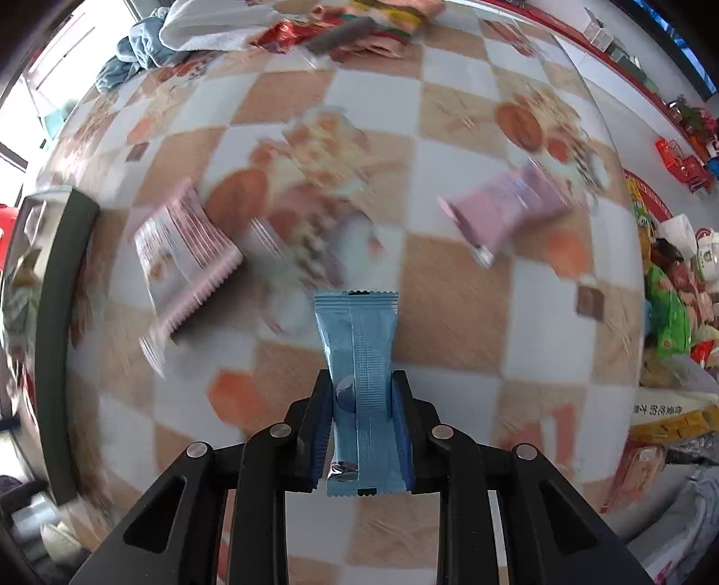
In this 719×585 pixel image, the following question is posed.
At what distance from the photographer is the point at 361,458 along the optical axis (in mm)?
100

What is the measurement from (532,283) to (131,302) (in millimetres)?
238

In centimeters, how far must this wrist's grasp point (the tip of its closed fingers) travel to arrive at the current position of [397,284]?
5.0

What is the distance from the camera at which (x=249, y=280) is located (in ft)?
0.431

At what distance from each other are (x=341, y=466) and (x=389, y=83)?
0.760 feet

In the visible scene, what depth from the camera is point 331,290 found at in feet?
0.430

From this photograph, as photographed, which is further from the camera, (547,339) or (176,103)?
(176,103)

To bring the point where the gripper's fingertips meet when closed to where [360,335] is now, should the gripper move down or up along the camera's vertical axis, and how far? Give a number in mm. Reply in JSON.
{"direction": "up", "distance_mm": 25}

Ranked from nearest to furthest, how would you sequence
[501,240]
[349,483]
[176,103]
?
1. [349,483]
2. [501,240]
3. [176,103]

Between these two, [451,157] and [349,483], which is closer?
[349,483]

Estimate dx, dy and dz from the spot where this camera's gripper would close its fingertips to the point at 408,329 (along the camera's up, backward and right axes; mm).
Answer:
(26, 0, 21)

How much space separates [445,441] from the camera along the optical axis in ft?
0.227

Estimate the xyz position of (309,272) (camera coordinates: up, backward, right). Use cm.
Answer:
(1.7, -13.2, -2.5)

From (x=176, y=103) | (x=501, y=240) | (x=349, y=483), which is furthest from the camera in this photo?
(x=176, y=103)

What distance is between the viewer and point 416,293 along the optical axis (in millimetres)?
131

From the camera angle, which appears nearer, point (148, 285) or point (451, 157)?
point (148, 285)

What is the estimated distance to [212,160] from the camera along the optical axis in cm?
14.0

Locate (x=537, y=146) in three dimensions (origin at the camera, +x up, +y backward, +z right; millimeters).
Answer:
(115, -144, 124)

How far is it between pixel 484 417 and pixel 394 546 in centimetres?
9.2

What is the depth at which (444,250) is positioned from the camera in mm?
134

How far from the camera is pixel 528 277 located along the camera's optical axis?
0.132 meters

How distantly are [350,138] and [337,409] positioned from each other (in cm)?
14.5

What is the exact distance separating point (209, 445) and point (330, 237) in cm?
10.6

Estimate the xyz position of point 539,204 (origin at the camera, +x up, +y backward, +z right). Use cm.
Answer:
(5.9, -12.8, 10.2)

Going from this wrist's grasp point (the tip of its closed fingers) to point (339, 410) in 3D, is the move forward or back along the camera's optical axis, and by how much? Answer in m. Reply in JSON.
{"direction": "back", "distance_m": 0.025}

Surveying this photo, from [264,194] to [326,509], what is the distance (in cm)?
17.4

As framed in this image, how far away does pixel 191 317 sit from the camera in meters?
0.128
